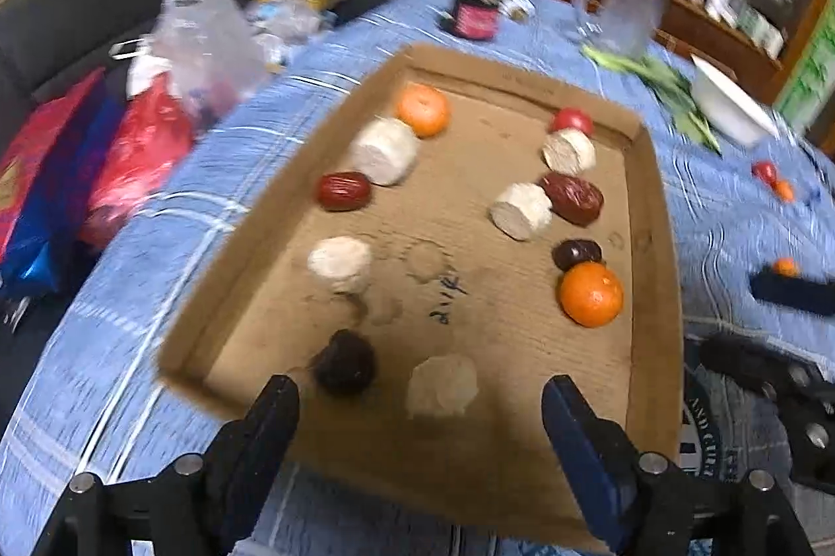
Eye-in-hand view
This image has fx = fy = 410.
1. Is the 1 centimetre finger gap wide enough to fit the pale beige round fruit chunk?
no
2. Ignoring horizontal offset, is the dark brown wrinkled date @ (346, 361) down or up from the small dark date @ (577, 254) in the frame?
down
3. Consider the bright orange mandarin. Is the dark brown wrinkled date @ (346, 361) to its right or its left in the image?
left
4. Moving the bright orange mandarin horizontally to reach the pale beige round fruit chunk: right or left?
left
